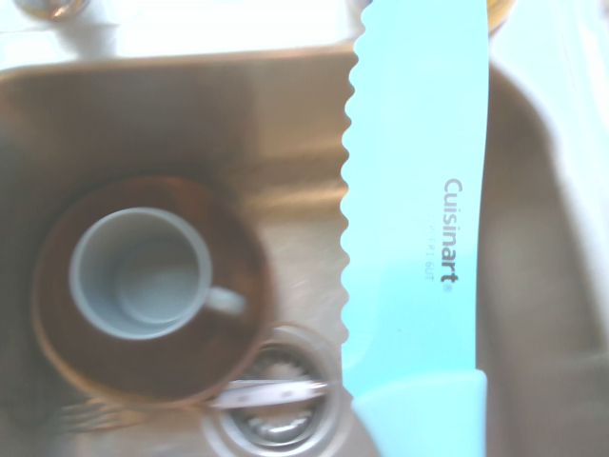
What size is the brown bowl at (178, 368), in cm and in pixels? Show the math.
Physical span ≈ 17.7 cm
Edge pixels: (33, 285), (271, 296)
Span in the image = √((271 - 33)² + (296 - 285)²) = 238 px
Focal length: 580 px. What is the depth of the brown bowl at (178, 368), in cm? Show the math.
Depth = focal length × physical span / span in the image = 580 × 17.7 / 238 = 43.1 cm
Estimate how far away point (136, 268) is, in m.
0.455
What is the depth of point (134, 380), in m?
0.440
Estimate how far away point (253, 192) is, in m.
0.492
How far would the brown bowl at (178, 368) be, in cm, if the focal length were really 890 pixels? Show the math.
Depth = focal length × physical span / span in the image = 890 × 17.7 / 238 = 66.2 cm
